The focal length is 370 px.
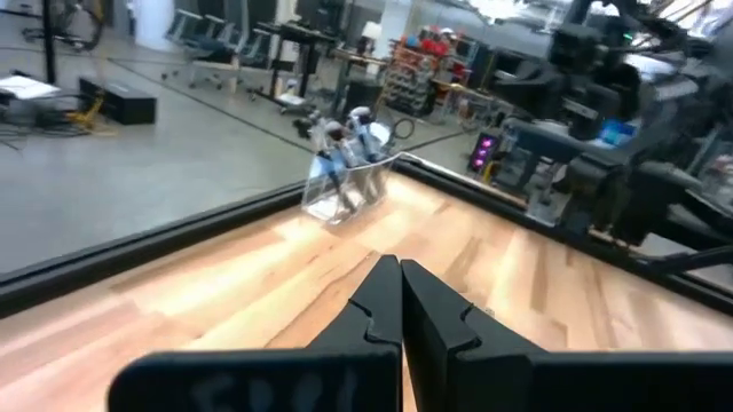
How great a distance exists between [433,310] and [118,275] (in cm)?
31.9

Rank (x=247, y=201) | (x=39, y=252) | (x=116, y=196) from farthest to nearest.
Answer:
(x=116, y=196)
(x=39, y=252)
(x=247, y=201)

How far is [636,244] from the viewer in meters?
0.890

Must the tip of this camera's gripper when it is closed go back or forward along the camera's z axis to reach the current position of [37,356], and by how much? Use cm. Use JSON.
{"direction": "forward", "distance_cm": 11.6}

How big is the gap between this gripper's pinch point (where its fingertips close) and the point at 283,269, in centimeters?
28.2

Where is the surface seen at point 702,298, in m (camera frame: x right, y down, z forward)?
(0.529, 0.142, 0.583)

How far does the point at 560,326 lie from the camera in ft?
1.358

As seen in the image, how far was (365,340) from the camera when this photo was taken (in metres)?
0.061

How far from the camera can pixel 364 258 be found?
0.434 metres

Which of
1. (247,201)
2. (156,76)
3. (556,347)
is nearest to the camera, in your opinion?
(556,347)

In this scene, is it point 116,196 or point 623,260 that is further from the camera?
point 116,196

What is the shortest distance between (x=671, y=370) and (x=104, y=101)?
3.555m

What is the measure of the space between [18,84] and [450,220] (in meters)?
3.377

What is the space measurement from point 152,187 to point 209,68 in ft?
9.232

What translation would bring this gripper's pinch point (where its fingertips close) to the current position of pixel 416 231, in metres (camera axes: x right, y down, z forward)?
(0.057, 0.014, 0.426)

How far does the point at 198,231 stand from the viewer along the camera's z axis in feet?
1.217

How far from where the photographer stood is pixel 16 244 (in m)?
1.436

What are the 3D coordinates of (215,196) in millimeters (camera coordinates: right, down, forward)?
(-917, -77, 2207)

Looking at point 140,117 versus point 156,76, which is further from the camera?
point 156,76

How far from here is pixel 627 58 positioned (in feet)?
1.677

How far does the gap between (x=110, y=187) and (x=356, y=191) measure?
79.07 inches

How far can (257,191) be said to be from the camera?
241.9cm

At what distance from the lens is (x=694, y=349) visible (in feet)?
1.478

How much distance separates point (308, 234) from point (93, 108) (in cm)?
317.0

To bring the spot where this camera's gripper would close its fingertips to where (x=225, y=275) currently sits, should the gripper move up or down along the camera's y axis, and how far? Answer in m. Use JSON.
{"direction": "down", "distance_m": 0.042}

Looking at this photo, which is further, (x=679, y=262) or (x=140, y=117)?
(x=140, y=117)

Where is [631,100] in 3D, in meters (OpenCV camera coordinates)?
(0.380, -0.158, 0.533)
